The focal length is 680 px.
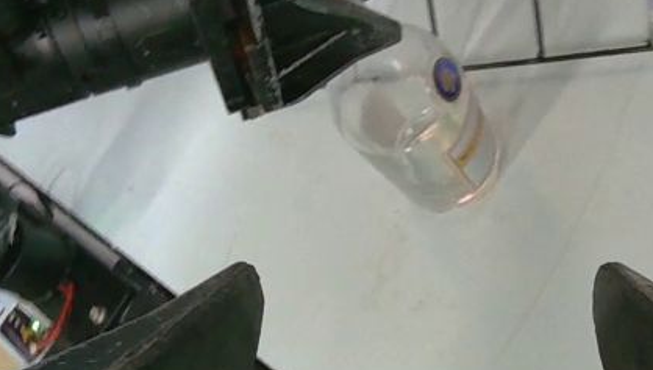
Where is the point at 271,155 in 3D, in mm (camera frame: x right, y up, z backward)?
(-48, 27, -627)

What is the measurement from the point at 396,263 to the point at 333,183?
0.097 m

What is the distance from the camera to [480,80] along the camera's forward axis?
560mm

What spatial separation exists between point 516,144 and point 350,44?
22.3cm

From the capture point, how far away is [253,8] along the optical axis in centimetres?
29.4

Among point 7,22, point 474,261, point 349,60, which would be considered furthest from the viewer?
point 474,261

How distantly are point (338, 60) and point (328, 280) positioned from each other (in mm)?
246

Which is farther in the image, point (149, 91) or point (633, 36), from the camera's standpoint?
point (149, 91)

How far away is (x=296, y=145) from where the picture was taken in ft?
2.028

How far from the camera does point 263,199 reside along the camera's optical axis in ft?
2.013

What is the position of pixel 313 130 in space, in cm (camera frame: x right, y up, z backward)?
(-1.0, 4.9, -61.8)

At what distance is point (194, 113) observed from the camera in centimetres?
69.0

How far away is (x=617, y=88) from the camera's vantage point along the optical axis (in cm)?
50.1

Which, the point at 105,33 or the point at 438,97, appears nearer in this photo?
the point at 105,33

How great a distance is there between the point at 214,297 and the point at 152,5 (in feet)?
0.685

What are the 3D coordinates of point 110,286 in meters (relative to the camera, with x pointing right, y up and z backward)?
(-0.193, -0.092, -0.643)

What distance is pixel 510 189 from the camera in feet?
1.675

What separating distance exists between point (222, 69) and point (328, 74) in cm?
6.3

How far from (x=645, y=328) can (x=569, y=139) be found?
42.7 cm

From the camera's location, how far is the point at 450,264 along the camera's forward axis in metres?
0.510

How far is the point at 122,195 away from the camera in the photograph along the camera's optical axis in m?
0.692

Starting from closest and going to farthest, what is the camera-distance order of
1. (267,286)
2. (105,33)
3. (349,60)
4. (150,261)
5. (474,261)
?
(105,33) < (349,60) < (474,261) < (267,286) < (150,261)

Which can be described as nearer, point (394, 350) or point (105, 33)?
point (105, 33)
